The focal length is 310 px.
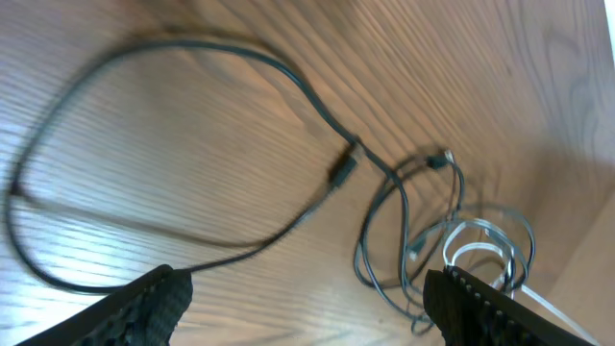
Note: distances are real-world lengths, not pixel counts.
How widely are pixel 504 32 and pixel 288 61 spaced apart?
25.5 cm

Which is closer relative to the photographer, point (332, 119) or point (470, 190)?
point (332, 119)

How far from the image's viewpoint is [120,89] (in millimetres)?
166

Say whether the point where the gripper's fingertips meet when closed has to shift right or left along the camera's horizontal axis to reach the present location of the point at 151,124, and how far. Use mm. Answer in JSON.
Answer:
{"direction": "left", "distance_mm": 91}

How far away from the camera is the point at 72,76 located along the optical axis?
0.504 ft

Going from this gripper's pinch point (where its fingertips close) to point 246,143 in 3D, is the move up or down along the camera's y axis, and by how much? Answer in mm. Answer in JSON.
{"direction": "up", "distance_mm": 54}

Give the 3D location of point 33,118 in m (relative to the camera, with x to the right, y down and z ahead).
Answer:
(-0.136, -0.027, 0.152)

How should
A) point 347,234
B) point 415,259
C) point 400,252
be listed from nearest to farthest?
point 347,234, point 400,252, point 415,259

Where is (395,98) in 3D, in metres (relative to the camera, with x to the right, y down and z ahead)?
(0.075, -0.066, 0.274)

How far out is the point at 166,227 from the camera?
20.8 centimetres

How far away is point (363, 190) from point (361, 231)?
47 mm

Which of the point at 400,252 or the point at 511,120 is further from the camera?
the point at 511,120

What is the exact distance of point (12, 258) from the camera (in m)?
0.168

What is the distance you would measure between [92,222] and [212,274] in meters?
0.093

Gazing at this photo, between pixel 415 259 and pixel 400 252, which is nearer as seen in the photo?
pixel 400 252

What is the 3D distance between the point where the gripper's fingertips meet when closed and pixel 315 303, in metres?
0.247

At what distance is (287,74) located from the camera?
0.213 metres

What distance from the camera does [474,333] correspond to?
0.257 ft

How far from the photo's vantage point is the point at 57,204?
0.558 feet

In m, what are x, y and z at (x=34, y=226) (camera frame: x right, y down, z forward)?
(-0.150, 0.029, 0.168)

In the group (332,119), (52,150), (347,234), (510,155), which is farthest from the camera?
(510,155)

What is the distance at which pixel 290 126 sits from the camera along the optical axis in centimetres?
22.9

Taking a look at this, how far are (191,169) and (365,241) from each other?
0.196m

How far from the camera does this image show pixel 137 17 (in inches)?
6.26

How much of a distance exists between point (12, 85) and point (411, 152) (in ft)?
0.967

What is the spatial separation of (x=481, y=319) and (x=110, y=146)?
7.44 inches

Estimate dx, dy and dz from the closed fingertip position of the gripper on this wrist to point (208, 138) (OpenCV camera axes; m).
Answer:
(-0.064, -0.056, 0.106)
